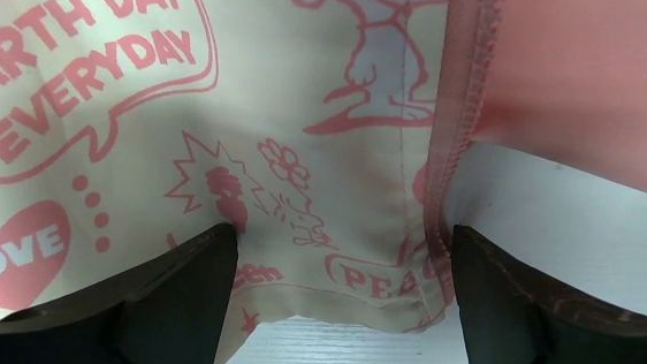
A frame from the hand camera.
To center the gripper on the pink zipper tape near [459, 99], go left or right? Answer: right
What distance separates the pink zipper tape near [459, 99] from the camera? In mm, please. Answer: 102
